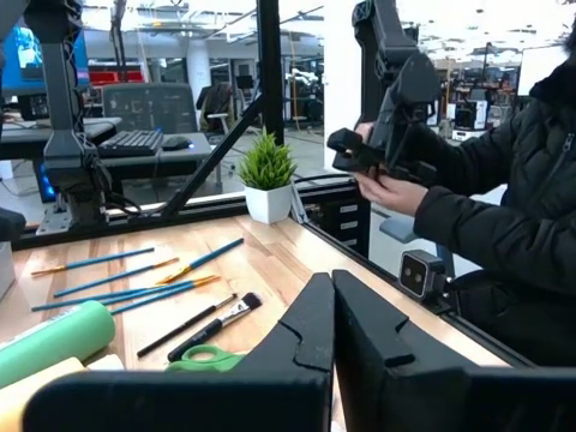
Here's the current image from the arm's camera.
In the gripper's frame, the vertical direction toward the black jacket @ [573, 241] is down.
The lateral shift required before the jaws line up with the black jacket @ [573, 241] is 30.2 centimeters to the right.
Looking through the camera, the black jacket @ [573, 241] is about 43.0 centimeters away.
